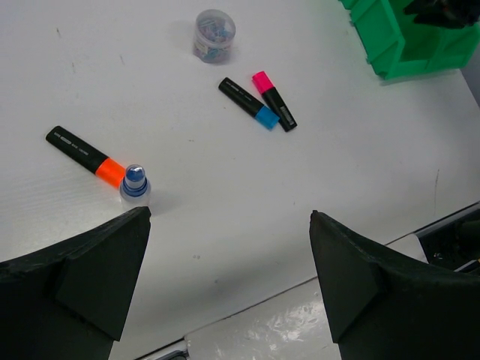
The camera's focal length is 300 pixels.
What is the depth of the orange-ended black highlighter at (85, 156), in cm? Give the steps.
Actual span ≈ 2.6 cm
Edge pixels: (80, 164), (92, 146)
Span in pixels = √((92 - 80)² + (164 - 146)²) = 22 px
Depth = focal length × actual span / span in pixels = 300 × 2.6 / 22 = 35.5 cm
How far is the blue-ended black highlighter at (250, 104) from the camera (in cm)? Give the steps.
Actual span ≈ 10.3 cm
Edge pixels: (222, 82), (275, 124)
Span in pixels = √((275 - 222)² + (124 - 82)²) = 68 px
Depth = focal length × actual span / span in pixels = 300 × 10.3 / 68 = 45.4 cm
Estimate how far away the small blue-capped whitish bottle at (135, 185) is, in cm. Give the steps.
Actual span ≈ 2.9 cm
Edge pixels: (119, 189), (149, 183)
Span in pixels = √((149 - 119)² + (189 - 183)²) = 31 px
Depth = focal length × actual span / span in pixels = 300 × 2.9 / 31 = 28.1 cm
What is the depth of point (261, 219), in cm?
41.8
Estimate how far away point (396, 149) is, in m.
0.540
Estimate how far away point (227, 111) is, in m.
0.447
